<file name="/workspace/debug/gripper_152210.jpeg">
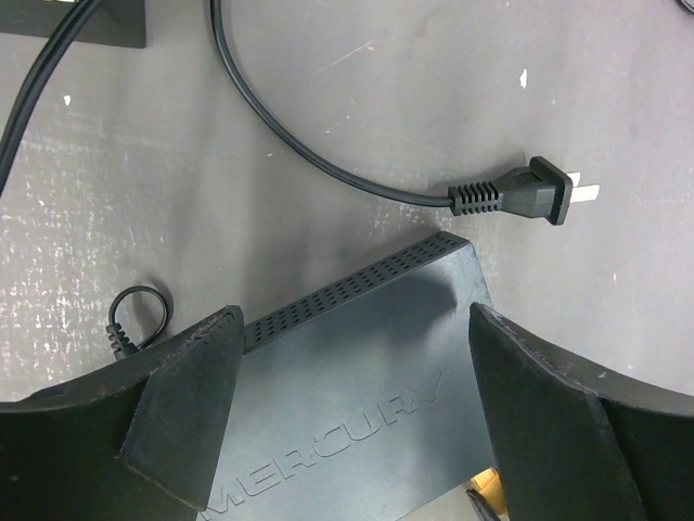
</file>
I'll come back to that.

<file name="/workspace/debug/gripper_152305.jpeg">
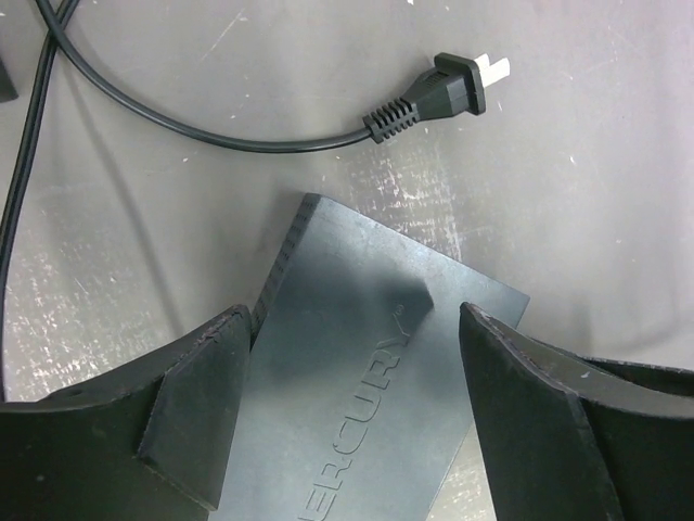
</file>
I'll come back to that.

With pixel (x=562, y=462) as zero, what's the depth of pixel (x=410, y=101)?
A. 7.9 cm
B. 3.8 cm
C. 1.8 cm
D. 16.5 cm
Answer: A
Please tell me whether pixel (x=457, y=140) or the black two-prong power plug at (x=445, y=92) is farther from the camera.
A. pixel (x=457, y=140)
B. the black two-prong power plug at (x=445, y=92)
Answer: A
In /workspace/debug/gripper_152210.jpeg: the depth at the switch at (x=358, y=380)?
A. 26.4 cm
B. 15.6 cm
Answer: B
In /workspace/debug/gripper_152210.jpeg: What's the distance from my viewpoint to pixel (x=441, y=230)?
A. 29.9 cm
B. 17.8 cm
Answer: B
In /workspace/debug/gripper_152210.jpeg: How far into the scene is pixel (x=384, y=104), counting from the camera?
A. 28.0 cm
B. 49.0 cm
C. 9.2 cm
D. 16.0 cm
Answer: D
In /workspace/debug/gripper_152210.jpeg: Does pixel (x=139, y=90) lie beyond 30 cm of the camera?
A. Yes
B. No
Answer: B
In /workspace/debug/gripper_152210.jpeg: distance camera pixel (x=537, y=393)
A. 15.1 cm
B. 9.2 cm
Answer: B
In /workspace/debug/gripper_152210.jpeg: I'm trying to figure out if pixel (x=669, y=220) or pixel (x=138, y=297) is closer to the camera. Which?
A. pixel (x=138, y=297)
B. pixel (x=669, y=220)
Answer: A
